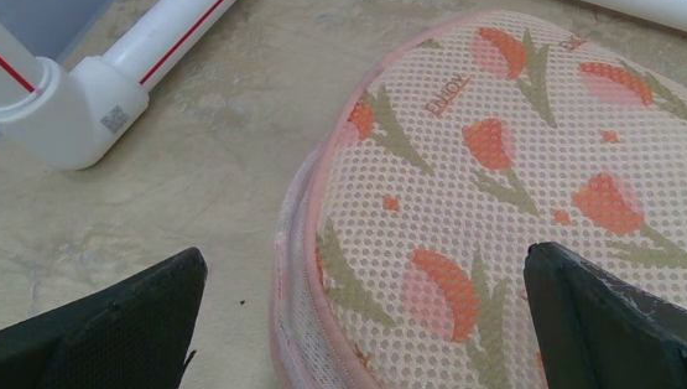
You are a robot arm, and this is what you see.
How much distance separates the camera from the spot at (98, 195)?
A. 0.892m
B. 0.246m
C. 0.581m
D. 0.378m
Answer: B
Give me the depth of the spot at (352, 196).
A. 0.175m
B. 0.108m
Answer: A
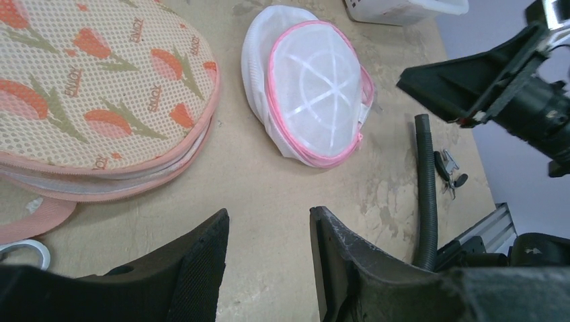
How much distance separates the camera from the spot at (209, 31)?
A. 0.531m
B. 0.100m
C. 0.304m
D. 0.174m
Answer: C
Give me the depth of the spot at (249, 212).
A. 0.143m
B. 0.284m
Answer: B
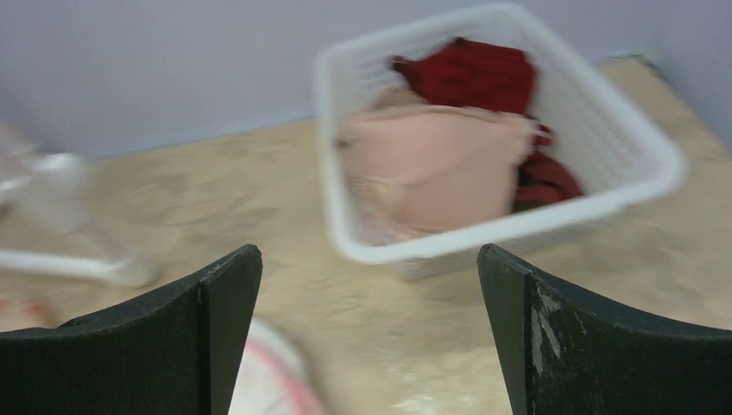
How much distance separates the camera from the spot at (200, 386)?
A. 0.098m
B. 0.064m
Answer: A
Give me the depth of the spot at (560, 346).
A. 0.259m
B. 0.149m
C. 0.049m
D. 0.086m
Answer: D
